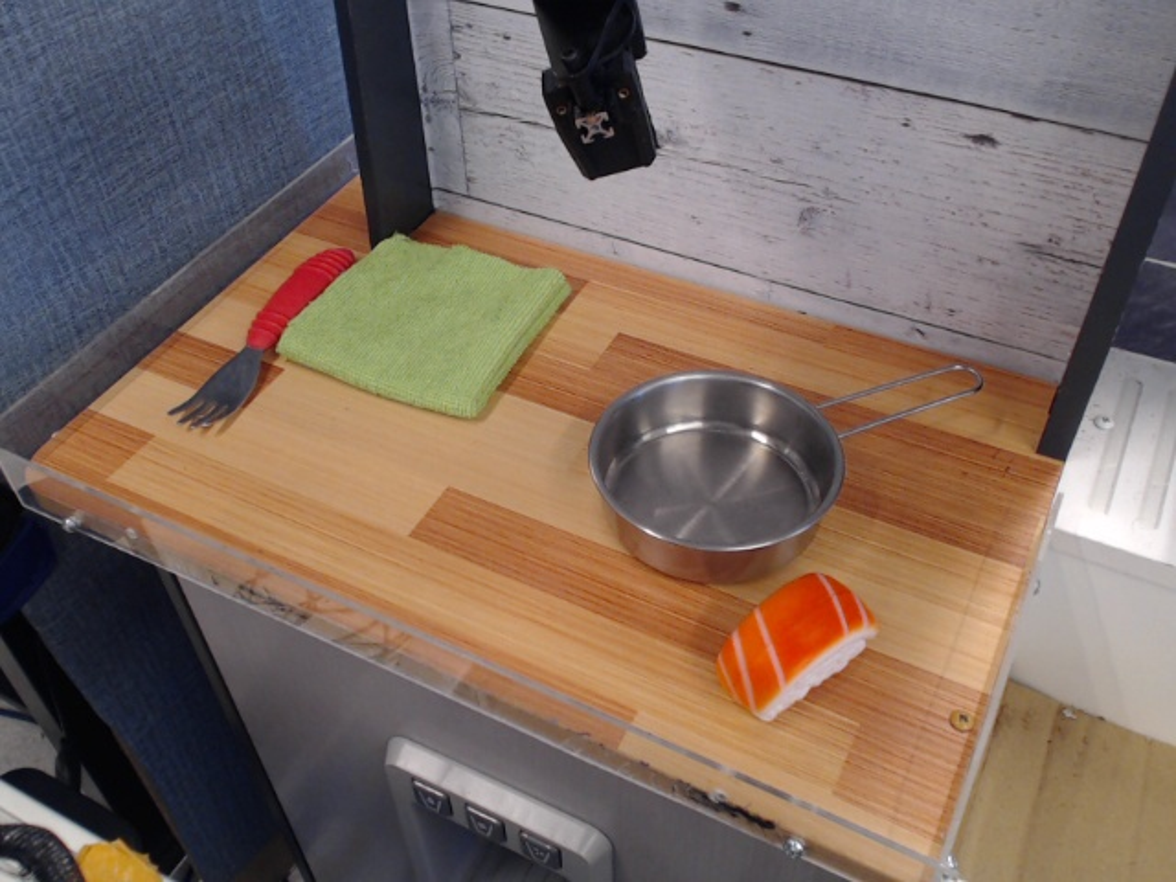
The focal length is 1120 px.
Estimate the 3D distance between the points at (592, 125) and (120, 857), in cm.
24.6
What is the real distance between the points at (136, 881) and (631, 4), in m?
0.324
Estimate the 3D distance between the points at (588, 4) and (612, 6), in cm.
0.8
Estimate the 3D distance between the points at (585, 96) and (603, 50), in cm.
3.4
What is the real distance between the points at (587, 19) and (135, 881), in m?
0.269
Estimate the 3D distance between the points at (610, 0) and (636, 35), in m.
0.077
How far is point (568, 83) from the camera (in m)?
0.351
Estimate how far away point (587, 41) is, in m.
0.339
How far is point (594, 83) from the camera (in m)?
0.352
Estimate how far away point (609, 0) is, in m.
0.345
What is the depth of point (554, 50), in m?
0.342
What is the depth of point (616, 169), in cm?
39.6
